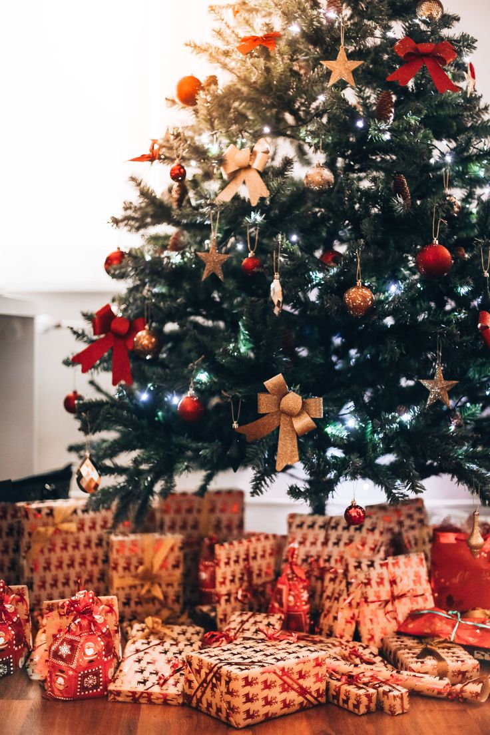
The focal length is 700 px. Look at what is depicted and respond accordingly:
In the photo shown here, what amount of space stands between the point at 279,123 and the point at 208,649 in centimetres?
105

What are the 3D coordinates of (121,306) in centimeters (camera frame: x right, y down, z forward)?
(-28, -14, 159)

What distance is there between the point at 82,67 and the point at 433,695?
191 centimetres

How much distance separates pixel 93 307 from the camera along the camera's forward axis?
2.30 metres

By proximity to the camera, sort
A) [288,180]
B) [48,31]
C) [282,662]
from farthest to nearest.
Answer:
[48,31] → [288,180] → [282,662]

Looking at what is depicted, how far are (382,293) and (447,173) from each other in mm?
275

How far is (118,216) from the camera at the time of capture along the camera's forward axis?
2188 mm

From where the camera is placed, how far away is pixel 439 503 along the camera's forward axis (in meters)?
2.23

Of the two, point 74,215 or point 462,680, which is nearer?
point 462,680

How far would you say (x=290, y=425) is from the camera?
1.28 m

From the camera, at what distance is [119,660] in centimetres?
140

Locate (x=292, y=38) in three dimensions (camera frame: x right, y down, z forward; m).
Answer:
(0.10, -0.66, 1.39)

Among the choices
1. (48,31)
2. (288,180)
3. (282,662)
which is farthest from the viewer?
(48,31)

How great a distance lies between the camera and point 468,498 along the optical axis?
2.27 meters

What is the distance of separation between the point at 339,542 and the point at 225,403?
1.32 ft

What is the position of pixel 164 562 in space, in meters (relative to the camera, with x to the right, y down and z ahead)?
(-0.19, 0.45, 1.60)

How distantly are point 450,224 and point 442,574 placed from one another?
75 cm

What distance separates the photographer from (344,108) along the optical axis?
4.29ft

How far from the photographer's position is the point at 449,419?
1414 millimetres

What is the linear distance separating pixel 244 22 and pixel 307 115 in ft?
0.75

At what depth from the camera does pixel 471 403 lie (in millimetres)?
1517

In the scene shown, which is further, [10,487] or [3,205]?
[3,205]
